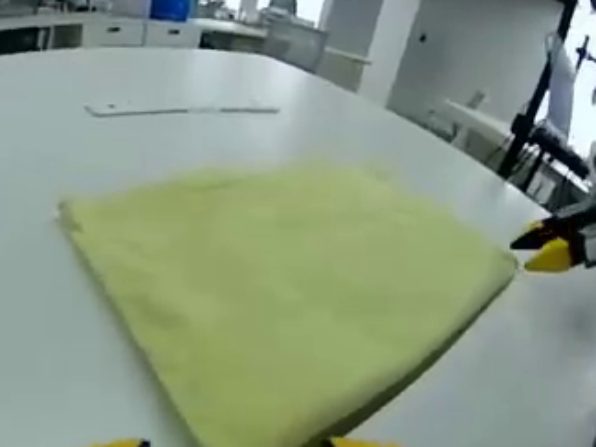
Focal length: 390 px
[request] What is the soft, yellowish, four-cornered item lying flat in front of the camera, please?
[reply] A folded cloth
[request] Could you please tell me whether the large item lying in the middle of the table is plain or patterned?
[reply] Plain
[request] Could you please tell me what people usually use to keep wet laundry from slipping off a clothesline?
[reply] Clothespins
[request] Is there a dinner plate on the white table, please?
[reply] No, there is no dinner plate on the table.
[request] How far into the scene is the pale yellow folded cloth @ (286, 292), counting from the camera? Use mm.
[reply] Approximately 232mm.
